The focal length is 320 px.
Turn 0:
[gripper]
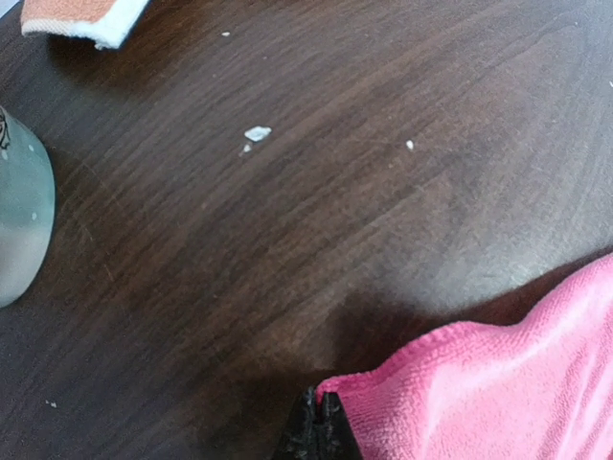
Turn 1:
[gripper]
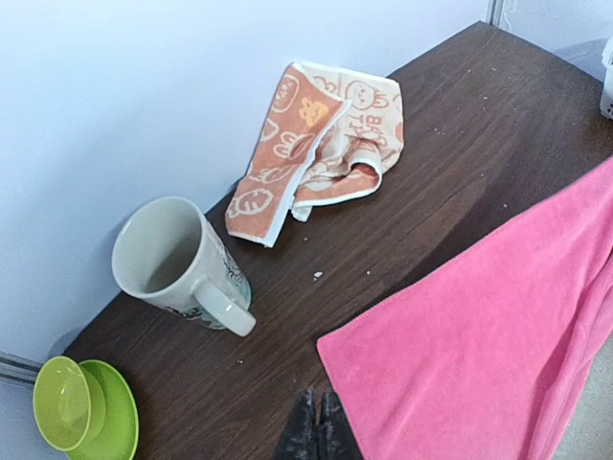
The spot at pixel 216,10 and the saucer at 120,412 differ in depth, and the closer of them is the spot at pixel 216,10.
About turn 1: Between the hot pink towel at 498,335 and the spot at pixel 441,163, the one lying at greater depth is the spot at pixel 441,163.
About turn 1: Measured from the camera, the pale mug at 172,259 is 30 centimetres away.
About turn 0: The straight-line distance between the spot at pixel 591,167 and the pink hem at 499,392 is 13 centimetres.
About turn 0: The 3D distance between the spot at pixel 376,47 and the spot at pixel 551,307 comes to 13 centimetres.
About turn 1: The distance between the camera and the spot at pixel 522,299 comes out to 30 centimetres.
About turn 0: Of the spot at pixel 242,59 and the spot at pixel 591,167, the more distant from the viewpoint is the spot at pixel 591,167.
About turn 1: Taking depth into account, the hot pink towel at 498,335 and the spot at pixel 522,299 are 5 centimetres apart.
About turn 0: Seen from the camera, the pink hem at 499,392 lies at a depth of 11 centimetres.
